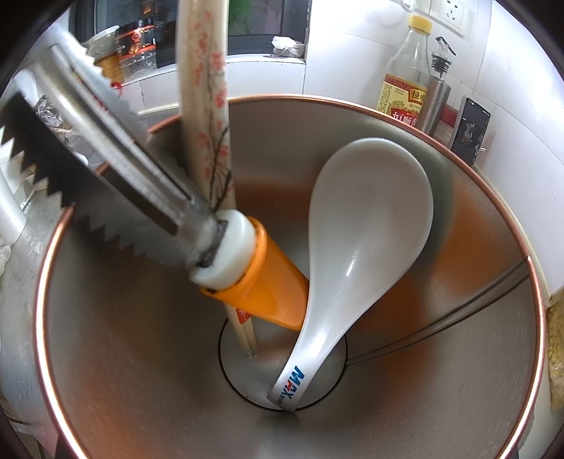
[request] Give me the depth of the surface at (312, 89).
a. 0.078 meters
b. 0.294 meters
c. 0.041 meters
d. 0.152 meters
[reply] b. 0.294 meters
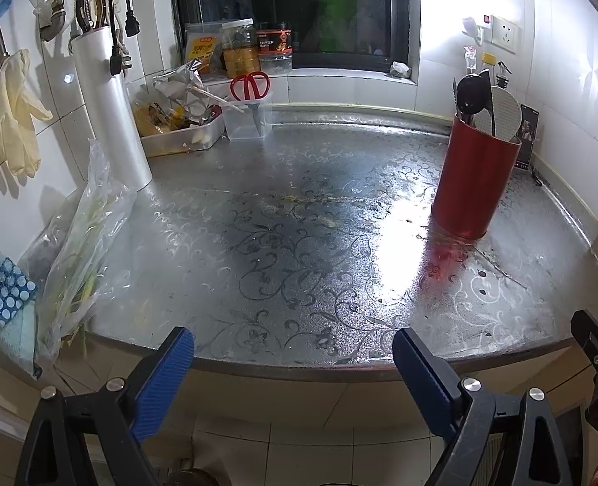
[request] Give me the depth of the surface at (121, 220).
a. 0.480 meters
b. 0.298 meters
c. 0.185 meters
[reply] b. 0.298 meters
